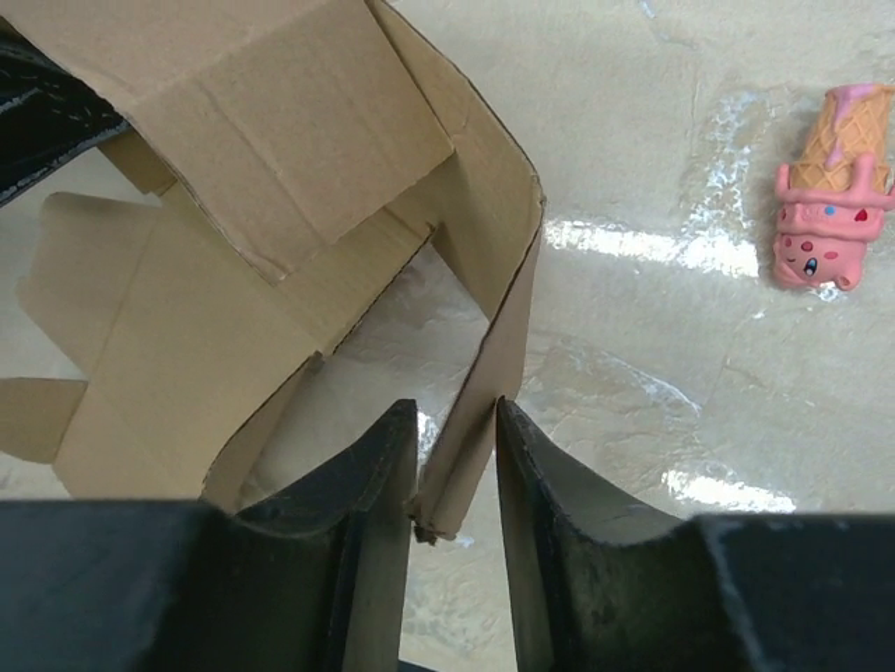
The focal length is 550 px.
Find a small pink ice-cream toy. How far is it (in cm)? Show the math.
Location: (834, 195)
Edges: (831, 280), (839, 88)
Size in the image = √((839 - 831)² + (280 - 88)²) = 192 px
Physical size ≈ 6.8 cm
Depth = focal length × physical size / size in the image = 550 × 6.8 / 192 = 19.5 cm
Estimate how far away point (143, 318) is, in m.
0.240
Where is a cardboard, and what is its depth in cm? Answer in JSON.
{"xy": [197, 307], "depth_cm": 22.7}
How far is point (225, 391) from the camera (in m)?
0.224
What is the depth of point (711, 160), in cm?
23.3
